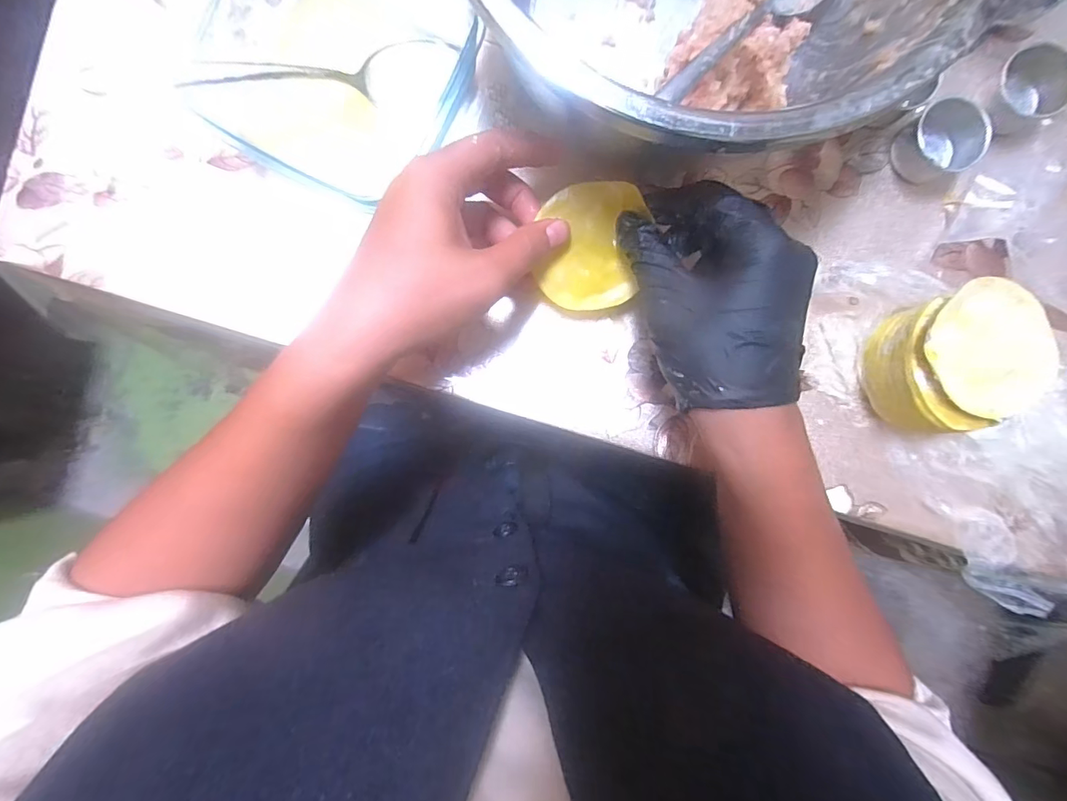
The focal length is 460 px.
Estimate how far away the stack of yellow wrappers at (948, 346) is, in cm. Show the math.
Edges: (859, 362), (1059, 363)
Physical size ≈ 11.4 cm
Size in the image = sqrt((1059 - 859)^2 + (363 - 362)^2) = 200 px
Distance from the camera = focal length * physical size / size in the image = 460 * 11.4 / 200 = 26.2 cm
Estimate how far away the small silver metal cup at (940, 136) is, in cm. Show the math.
Edges: (901, 179), (981, 109)
Physical size ≈ 6.5 cm
Size in the image = sqrt((981 - 901)^2 + (179 - 109)^2) = 106 px
Distance from the camera = focal length * physical size / size in the image = 460 * 6.5 / 106 = 28.2 cm
